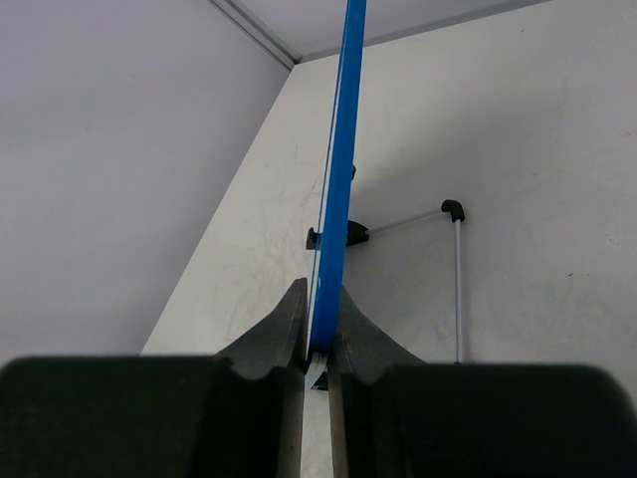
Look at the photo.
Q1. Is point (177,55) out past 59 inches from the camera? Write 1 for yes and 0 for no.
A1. 0

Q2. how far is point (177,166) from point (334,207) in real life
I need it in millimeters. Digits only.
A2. 693

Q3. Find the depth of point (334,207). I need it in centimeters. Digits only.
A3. 9.6

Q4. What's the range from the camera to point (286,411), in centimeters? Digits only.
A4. 6.7

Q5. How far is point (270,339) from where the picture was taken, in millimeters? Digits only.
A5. 87

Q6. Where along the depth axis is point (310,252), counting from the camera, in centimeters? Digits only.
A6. 46.5

